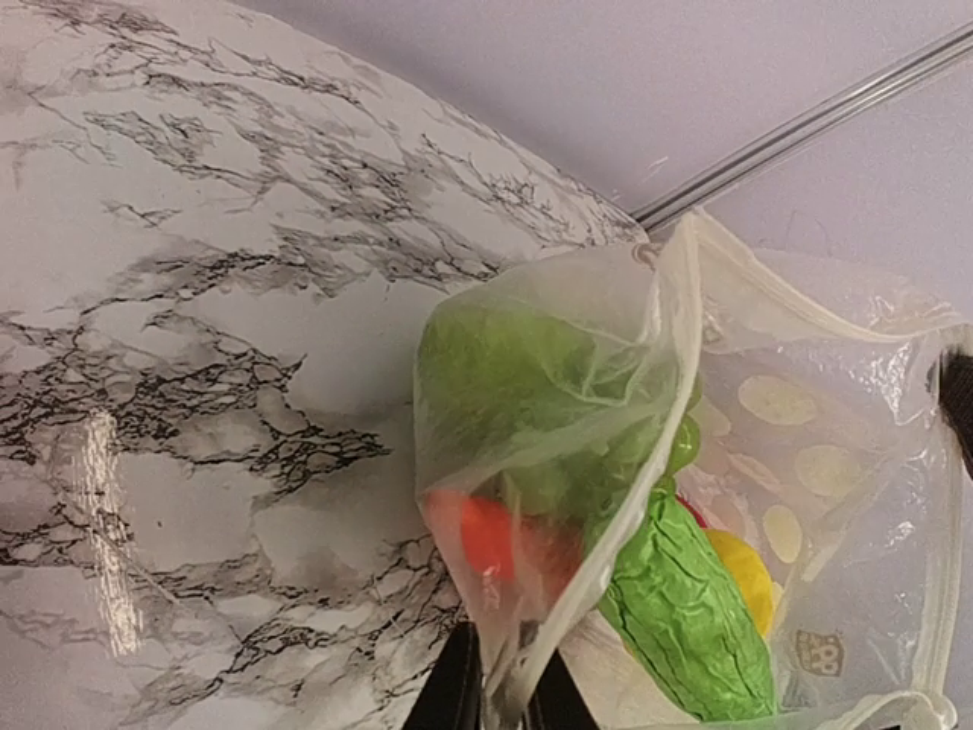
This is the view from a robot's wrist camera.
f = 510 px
[request] Am I, at my fingertips, closer than 9 cm to the fake food seen at 683,607? (Y/N)
[reply] Y
